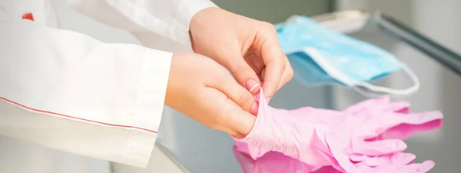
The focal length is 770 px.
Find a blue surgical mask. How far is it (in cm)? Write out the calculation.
Location: (338, 58)
Endpoints: (278, 36), (418, 88)
Size in the image = √((418 - 278)² + (88 - 36)²) = 149 px
True size ≈ 17.0 cm
Distance = focal length · true size / size in the image = 770 · 17.0 / 149 = 87.9 cm
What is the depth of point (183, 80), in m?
0.55
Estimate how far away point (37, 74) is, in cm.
53.3
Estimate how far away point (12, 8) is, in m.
0.61
